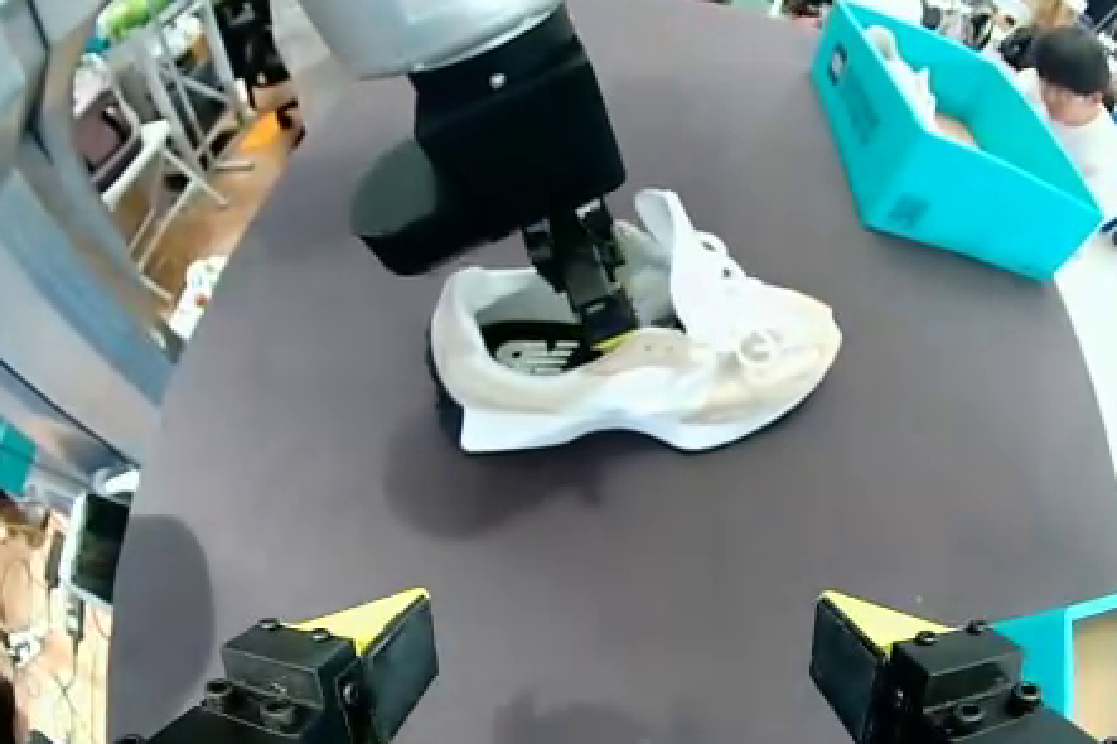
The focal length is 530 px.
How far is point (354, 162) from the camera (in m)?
0.47
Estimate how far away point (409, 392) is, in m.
0.37
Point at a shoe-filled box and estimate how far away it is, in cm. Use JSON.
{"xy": [974, 177], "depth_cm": 41.2}
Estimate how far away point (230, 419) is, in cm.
33.9
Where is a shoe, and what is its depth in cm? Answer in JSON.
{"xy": [750, 344], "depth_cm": 32.8}
